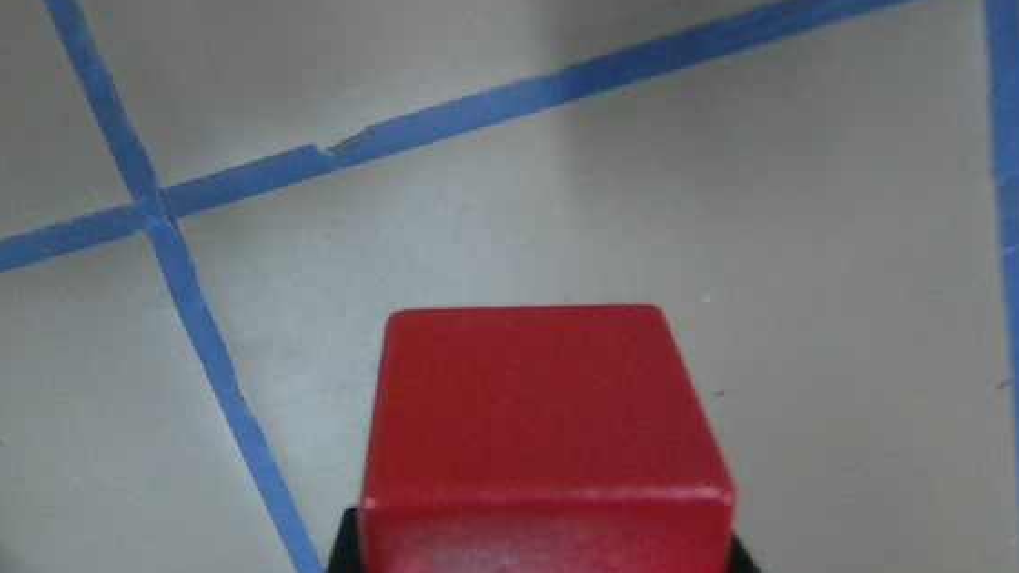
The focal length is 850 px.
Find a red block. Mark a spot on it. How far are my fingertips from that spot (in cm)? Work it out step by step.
Where the fingertips would meet: at (528, 548), depth ≈ 16.0 cm
Red block: at (548, 493), depth ≈ 11.0 cm
Ahead = object depth - fingertip depth = 11.0 - 16.0 = -5.0 cm
Right of the fingertips ≈ -0.1 cm
Down from the fingertips ≈ -2.5 cm
Distance = √(ahead² + right² + down²) = √((-5.0)² + (-0.1)² + (-2.5)²) = 5.6 cm
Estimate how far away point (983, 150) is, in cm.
24.0
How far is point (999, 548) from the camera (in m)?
0.289
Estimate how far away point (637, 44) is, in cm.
23.5
